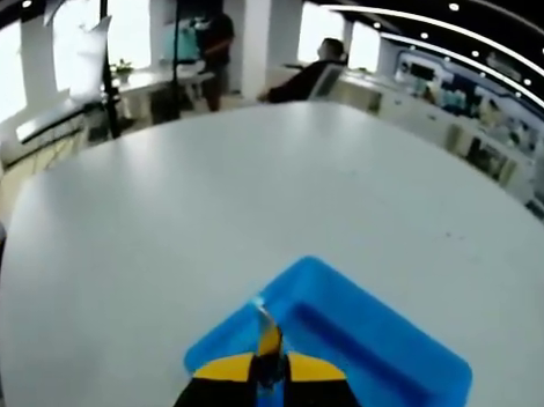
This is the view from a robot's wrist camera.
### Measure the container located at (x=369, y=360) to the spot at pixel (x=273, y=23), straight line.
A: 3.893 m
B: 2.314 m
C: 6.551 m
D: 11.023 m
A: 3.893 m

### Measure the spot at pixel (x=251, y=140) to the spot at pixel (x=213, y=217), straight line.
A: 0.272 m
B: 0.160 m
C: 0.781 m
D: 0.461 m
A: 0.272 m

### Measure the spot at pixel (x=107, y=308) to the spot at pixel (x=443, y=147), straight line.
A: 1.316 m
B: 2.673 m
B: 2.673 m

